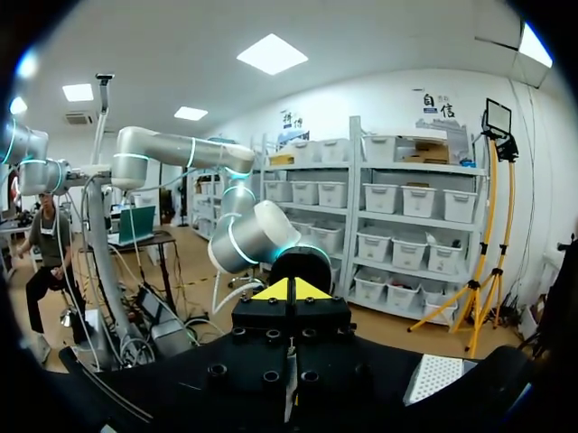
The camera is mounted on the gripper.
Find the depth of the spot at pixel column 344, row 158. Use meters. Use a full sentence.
From the viewpoint of this photo, the spot at pixel column 344, row 158 is 1.674 meters away.
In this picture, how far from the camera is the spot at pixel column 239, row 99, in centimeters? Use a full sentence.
Measured from the camera, the spot at pixel column 239, row 99 is 281.7 centimeters away.
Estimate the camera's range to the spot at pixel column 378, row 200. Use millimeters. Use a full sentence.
The spot at pixel column 378, row 200 sits 1431 millimeters from the camera.
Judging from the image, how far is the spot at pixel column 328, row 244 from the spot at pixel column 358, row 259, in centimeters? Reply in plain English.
Straight-line distance, the spot at pixel column 328, row 244 to the spot at pixel column 358, row 259: 30.7 centimeters.
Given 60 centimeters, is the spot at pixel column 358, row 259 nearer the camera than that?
No
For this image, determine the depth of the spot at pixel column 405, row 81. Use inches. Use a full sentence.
Relative to the camera, the spot at pixel column 405, row 81 sits at a depth of 59.8 inches.
